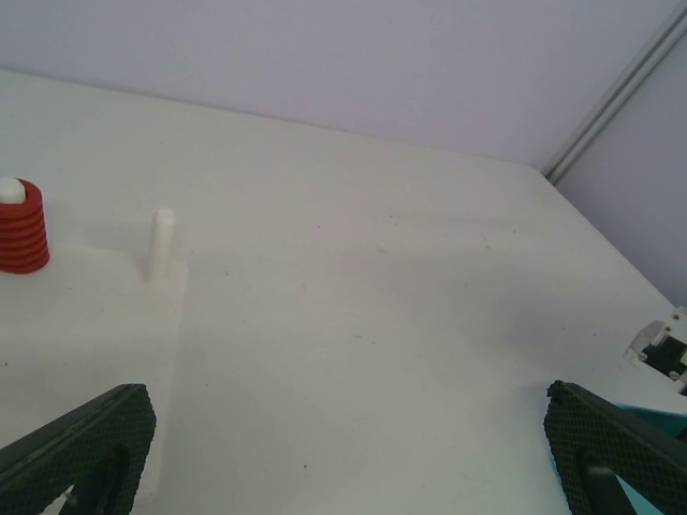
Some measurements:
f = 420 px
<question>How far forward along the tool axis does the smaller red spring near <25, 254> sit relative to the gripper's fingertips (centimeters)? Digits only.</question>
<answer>15.3</answer>
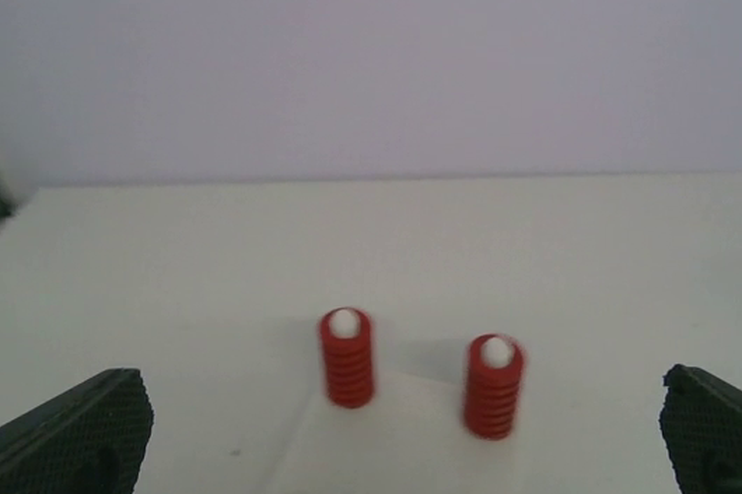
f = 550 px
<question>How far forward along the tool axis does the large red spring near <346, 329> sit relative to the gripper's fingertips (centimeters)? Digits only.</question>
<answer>16.1</answer>
